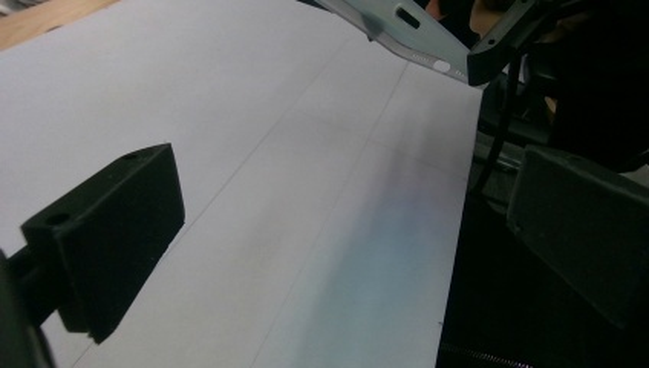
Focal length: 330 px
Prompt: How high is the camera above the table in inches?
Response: roughly 9.2 inches

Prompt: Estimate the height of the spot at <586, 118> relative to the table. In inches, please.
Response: roughly 2.0 inches

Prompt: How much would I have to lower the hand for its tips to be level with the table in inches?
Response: roughly 6.1 inches

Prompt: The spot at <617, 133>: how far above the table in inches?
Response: roughly 1.9 inches

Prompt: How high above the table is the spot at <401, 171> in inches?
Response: roughly 0.0 inches

